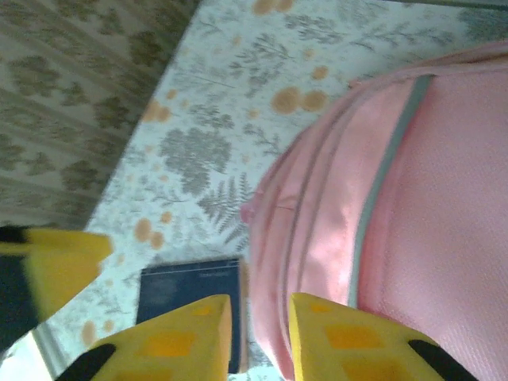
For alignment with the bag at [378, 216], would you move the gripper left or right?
Right, I think.
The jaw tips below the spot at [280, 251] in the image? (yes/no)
Yes.
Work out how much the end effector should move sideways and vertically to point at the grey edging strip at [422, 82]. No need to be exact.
Needs 12 centimeters to the right and 5 centimeters up to point at the grey edging strip at [422, 82].
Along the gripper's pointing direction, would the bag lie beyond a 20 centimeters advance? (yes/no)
no
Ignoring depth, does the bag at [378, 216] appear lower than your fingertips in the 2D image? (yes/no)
No.
